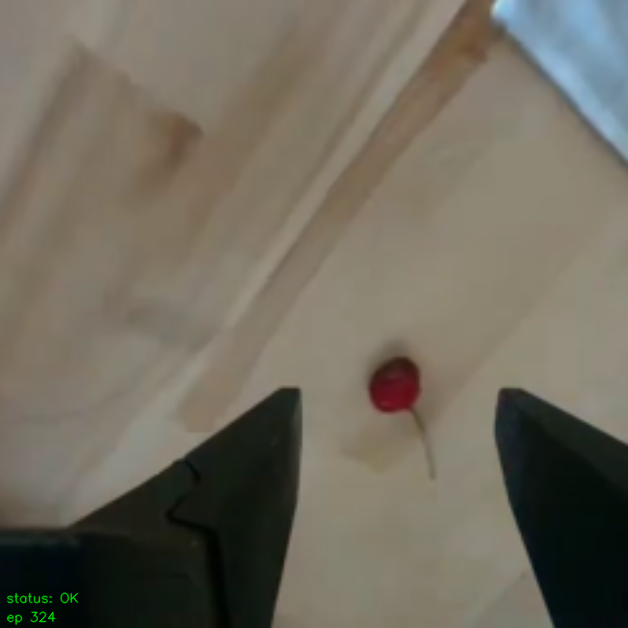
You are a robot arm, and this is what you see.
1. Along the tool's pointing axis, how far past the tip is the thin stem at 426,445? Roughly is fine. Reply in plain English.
That'd be 12 centimetres.
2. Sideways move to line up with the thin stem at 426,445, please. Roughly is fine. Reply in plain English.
That's 2 centimetres right.
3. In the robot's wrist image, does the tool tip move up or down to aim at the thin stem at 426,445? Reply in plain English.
Direction: down.
